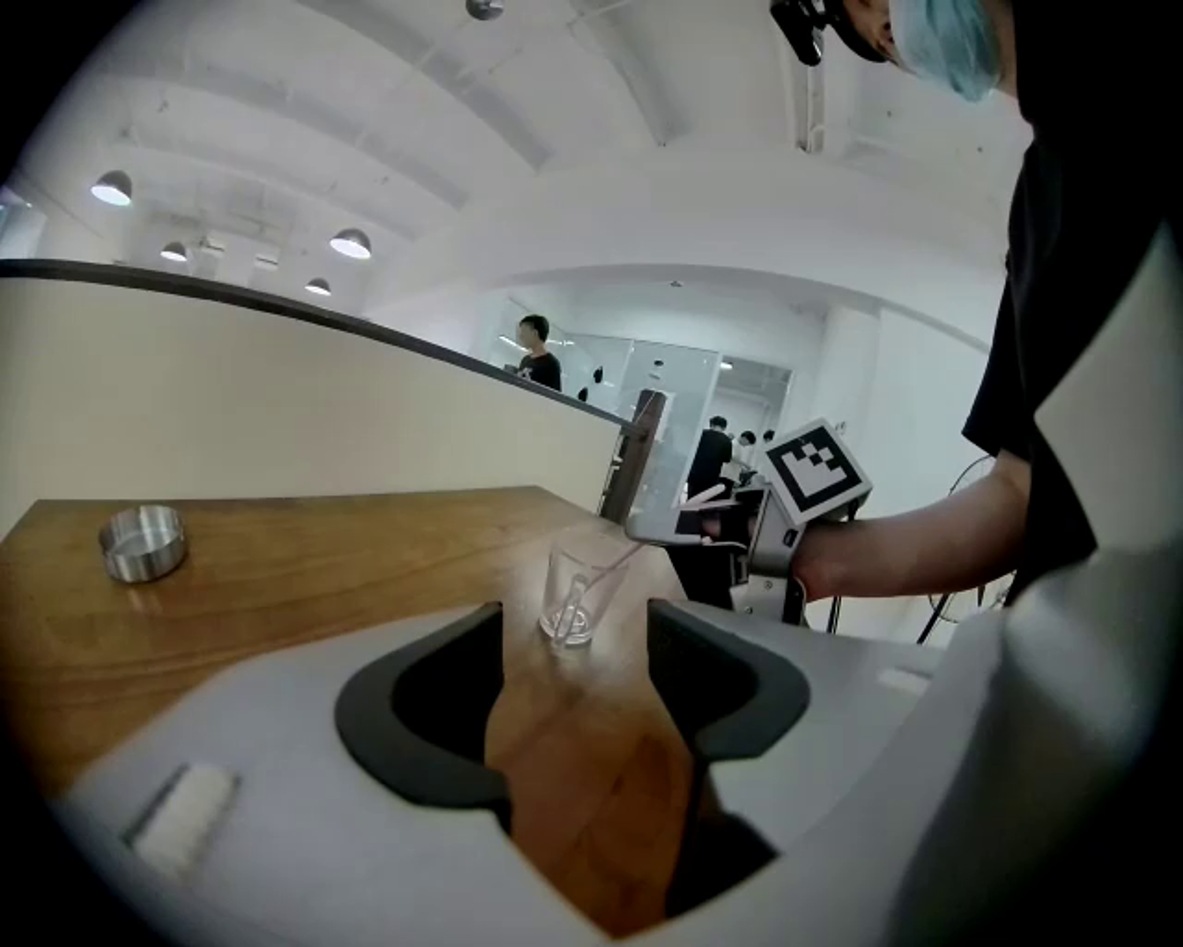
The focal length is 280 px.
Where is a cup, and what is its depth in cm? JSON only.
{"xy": [585, 574], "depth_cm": 22.3}
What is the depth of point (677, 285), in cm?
310.9
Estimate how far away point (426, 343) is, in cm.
44.5
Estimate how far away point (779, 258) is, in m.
1.231
